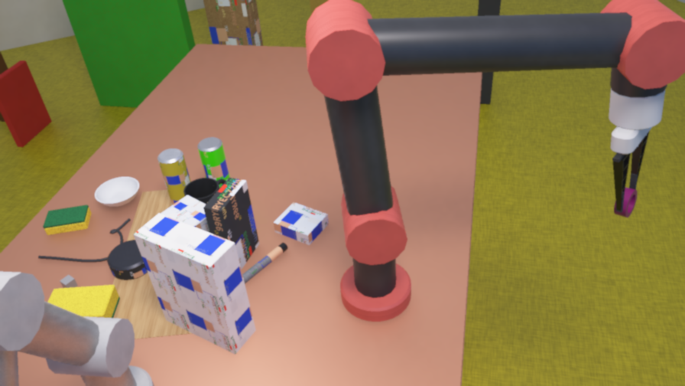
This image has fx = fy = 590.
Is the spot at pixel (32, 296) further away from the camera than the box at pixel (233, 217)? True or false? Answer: false
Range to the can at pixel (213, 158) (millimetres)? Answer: 1257 mm
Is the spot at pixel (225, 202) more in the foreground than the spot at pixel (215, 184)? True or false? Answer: true
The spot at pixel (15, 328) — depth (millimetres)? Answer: 608 mm
